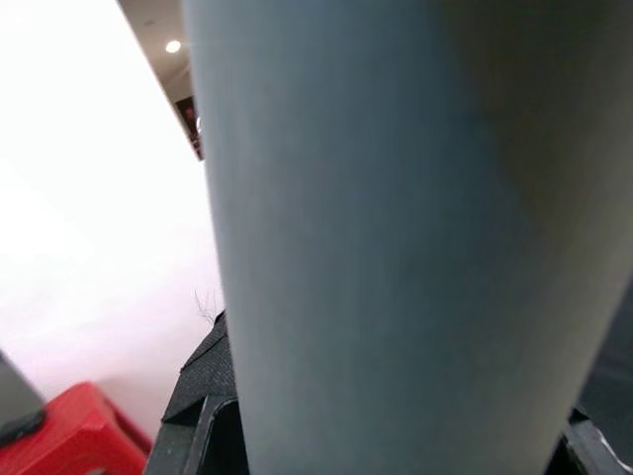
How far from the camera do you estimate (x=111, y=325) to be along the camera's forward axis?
0.808 meters

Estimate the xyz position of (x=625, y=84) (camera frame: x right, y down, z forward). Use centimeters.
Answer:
(2.9, -1.4, 3.8)

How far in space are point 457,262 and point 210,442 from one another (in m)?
0.045

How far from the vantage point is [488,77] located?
37 millimetres

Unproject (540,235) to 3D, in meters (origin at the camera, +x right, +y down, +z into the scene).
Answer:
(0.024, 0.000, 0.042)

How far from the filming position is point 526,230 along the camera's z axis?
1.64 inches

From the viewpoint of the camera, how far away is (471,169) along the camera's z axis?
3.9 centimetres

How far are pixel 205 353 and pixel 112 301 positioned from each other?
0.834 m

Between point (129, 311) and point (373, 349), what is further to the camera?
point (129, 311)

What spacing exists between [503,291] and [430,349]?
0.011 metres

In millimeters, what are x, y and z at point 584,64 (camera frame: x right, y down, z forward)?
(25, -16, 36)

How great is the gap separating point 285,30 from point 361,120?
0.012 meters

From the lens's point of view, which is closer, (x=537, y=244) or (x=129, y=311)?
(x=537, y=244)

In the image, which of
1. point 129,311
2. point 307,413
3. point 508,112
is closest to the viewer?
point 508,112

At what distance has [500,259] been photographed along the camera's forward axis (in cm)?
4.3

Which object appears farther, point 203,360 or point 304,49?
point 203,360

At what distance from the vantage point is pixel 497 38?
0.115 ft

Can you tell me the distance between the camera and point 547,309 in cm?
4.7

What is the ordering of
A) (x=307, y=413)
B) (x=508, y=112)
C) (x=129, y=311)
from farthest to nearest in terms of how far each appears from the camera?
1. (x=129, y=311)
2. (x=307, y=413)
3. (x=508, y=112)

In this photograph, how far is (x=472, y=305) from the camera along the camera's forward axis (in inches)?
1.78

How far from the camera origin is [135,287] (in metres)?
0.812
